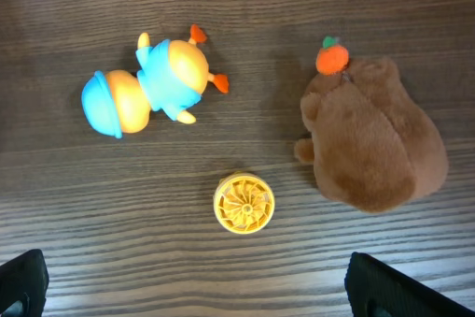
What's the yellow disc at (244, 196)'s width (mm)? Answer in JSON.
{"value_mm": 50}
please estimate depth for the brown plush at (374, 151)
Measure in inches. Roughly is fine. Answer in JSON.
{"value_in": 7}
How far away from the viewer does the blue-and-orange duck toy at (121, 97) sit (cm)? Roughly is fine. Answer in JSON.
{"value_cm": 23}
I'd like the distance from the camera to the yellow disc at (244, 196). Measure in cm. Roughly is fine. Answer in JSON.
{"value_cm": 25}
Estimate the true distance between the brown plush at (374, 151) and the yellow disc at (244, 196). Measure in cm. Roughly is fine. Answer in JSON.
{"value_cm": 10}
